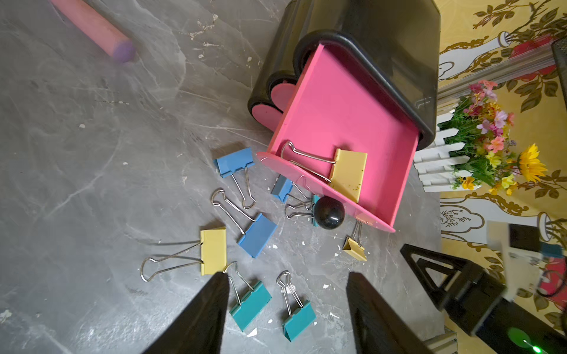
> Horizontally, is the gripper to the left or right of the black knob in the frame?
left
> Which vertical image direction should the gripper follow to line up with the teal clip at <304, 316>?
down
> quick depth q: does the black knob need to go farther from the cam or closer to the cam to get to the pale yellow binder clip at <353, 247>?
farther
> Horizontally, does moving the gripper right lead away from the pale yellow binder clip at <353, 247>? Return a boolean.
false
